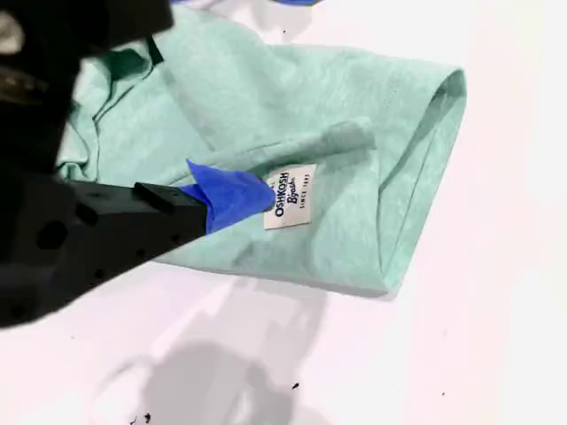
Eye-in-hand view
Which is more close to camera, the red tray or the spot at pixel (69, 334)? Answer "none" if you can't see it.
none
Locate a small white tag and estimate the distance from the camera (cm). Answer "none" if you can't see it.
(291, 197), 13.1 centimetres
